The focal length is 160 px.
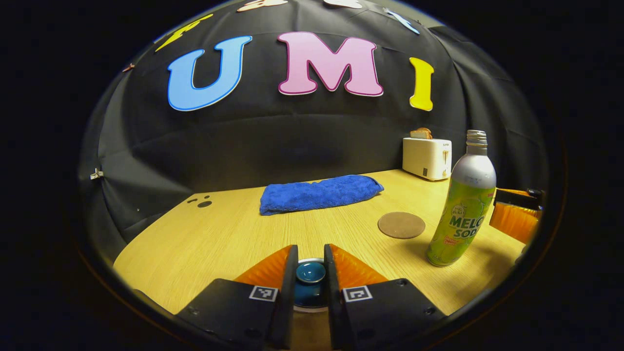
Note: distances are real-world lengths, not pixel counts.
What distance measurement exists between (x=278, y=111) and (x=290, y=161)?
7.67 inches

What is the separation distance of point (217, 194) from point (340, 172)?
19.15 inches

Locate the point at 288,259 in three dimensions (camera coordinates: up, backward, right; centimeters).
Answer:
(-7.6, -10.9, -1.9)

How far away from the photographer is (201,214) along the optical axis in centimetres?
35.0

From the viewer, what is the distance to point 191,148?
41.5cm

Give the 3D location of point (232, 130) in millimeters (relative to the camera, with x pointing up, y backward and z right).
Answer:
(169, -430, -253)

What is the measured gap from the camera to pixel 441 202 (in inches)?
11.75

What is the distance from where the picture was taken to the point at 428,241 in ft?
0.598

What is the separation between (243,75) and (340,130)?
1.280ft

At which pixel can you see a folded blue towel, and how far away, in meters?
(319, 193), 0.405 meters

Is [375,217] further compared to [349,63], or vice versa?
[349,63]

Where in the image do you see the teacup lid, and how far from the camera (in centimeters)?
(310,281), 9.5 centimeters

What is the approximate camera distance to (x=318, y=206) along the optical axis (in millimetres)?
371

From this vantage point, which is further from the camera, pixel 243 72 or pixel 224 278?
pixel 243 72

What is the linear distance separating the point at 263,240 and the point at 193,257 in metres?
0.144

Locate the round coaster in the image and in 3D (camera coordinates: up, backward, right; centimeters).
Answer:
[401, 225], at (-10.3, -24.5, 17.0)

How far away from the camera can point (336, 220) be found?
31.0 centimetres

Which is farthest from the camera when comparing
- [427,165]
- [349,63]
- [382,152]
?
[382,152]

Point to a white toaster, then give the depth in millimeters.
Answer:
[427, 158], 441 millimeters

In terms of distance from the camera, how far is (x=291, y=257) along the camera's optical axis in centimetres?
11.2

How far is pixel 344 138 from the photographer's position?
1.693 feet
